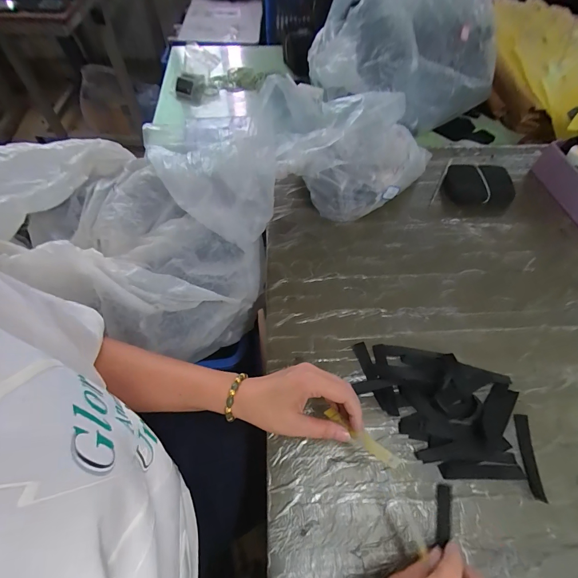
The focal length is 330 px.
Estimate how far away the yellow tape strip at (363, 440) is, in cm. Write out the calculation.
Endpoints: (327, 409), (396, 467)
Physical span ~ 9.3 cm
Apparent span = sqrt((396 - 327)**2 + (467 - 409)**2) = 90 px
Depth = focal length * physical span / apparent span = 330 * 9.3 / 90 = 34.1 cm
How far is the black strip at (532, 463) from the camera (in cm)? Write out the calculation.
Endpoints: (518, 413), (539, 500)
Physical span ~ 10.5 cm
Apparent span = sqrt((539 - 518)**2 + (500 - 413)**2) = 89 px
Depth = focal length * physical span / apparent span = 330 * 10.5 / 89 = 38.9 cm
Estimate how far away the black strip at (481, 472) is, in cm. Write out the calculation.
Endpoints: (440, 470), (524, 474)
Physical span ~ 9.6 cm
Apparent span = sqrt((524 - 440)**2 + (474 - 470)**2) = 84 px
Depth = focal length * physical span / apparent span = 330 * 9.6 / 84 = 37.7 cm
